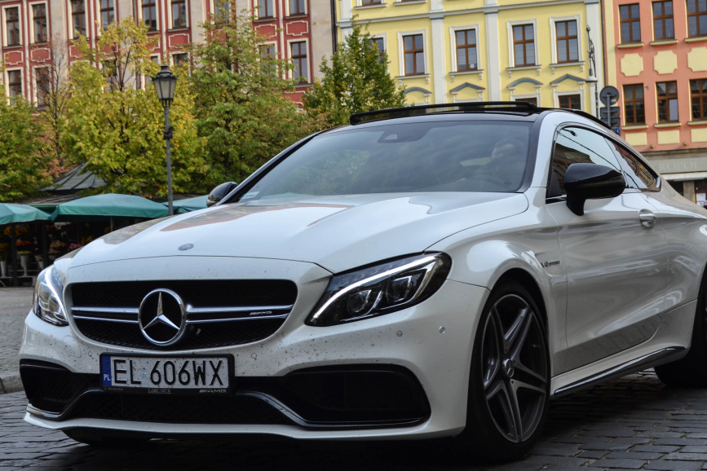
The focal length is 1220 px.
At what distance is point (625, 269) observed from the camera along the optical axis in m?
6.21

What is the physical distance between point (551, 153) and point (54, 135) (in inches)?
1763

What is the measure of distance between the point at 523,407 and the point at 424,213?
0.95 meters

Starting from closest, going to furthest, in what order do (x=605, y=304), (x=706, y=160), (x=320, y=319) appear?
(x=320, y=319) < (x=605, y=304) < (x=706, y=160)

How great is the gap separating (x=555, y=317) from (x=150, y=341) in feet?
5.95

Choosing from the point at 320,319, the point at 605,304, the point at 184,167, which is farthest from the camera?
the point at 184,167

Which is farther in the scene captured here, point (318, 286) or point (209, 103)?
point (209, 103)

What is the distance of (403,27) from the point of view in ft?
170

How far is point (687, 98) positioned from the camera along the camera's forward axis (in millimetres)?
49826

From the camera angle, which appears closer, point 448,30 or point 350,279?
point 350,279

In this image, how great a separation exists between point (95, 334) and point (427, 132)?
2.16 meters

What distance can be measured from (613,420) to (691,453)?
38.9 inches

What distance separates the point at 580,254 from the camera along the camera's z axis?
5.73m

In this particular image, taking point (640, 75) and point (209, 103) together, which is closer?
point (209, 103)

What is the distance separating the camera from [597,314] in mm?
5869

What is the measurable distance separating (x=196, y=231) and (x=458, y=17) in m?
47.1

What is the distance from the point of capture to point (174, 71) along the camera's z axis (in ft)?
146

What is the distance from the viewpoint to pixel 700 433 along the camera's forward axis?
5.77 m

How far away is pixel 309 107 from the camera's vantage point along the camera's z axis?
146 ft

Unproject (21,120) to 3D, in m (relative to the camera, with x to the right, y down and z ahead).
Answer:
(-12.01, -4.17, 43.60)

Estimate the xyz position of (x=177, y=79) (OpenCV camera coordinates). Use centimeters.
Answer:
(-610, -541, 4188)

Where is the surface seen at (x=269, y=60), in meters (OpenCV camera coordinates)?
(-2.96, -6.16, 42.66)

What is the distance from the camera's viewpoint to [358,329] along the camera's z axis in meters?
4.46
